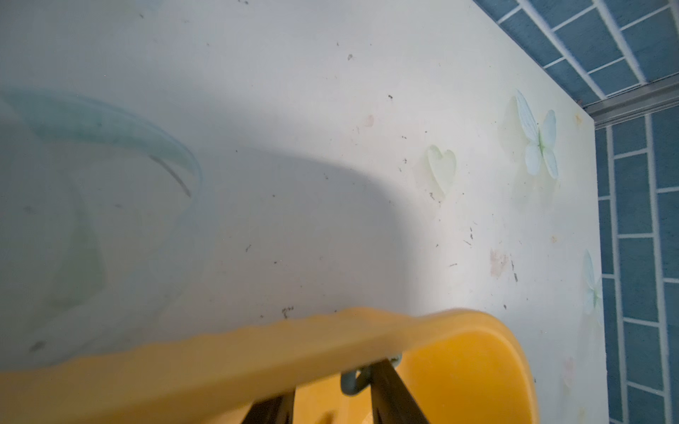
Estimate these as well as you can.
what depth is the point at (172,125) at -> 3.6 in.
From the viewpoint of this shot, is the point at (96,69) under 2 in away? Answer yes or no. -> No.
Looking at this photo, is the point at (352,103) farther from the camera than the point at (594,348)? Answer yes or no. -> No.
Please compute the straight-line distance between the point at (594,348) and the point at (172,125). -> 21.2 in.
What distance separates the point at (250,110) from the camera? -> 4.2 in.
